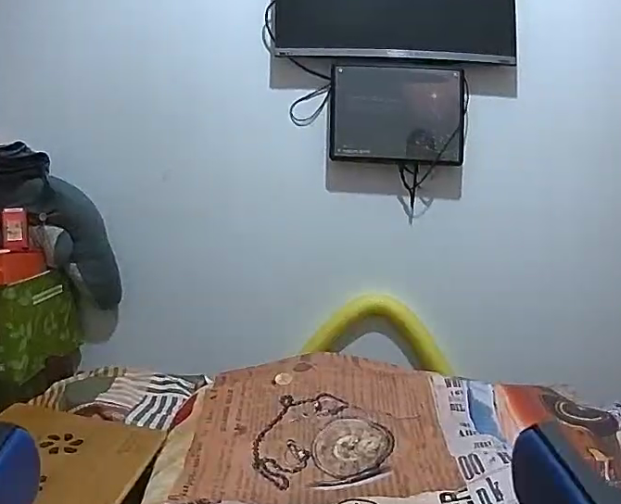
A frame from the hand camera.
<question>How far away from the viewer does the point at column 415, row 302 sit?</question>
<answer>1.76 m</answer>
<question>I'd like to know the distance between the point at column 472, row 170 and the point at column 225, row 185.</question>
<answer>0.77 m</answer>
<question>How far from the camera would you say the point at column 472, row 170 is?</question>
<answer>1.68 m</answer>
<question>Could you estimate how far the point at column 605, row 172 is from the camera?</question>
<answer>1.64 m</answer>
